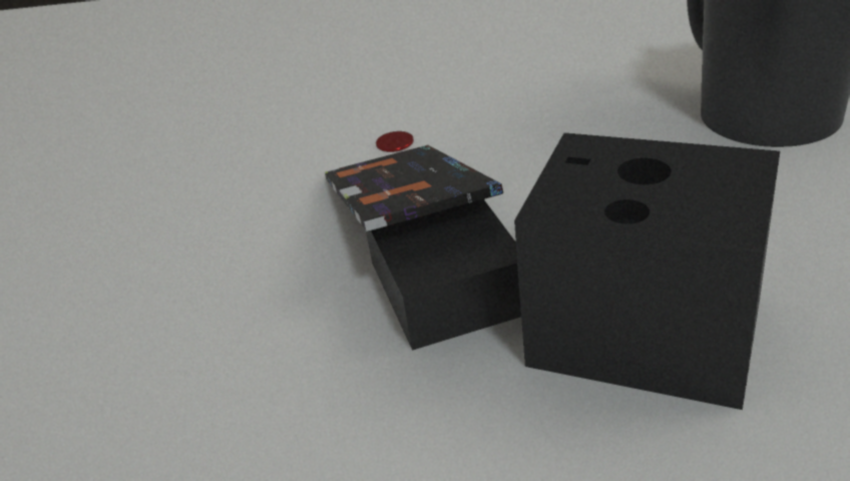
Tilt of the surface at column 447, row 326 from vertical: 0°
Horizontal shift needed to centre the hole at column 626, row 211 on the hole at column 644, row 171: 0.027m
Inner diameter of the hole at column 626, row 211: 0.015m
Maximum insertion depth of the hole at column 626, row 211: 0.008m
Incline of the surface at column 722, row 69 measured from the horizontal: 88°
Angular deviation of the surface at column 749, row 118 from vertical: 2°
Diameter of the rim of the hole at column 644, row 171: 0.019m
